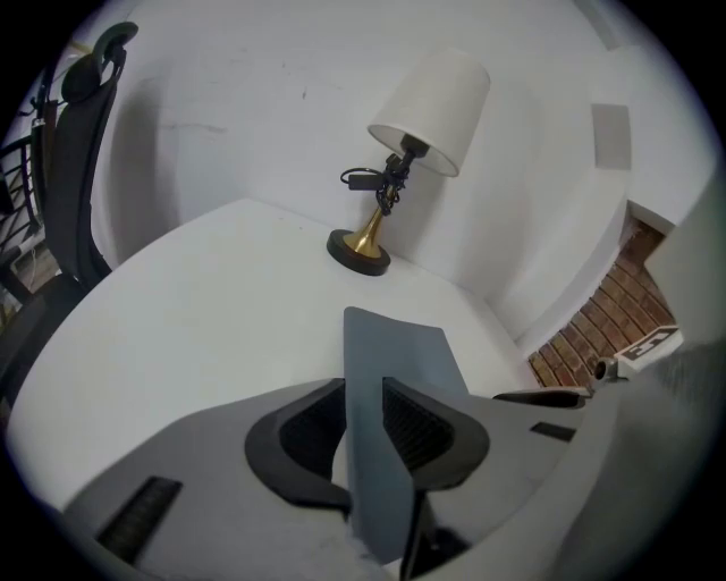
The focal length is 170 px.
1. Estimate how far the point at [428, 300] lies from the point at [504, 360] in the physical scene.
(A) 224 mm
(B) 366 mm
(A)
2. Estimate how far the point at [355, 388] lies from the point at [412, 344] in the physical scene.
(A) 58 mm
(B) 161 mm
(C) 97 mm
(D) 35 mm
(C)
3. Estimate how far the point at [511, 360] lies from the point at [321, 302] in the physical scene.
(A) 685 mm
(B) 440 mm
(B)
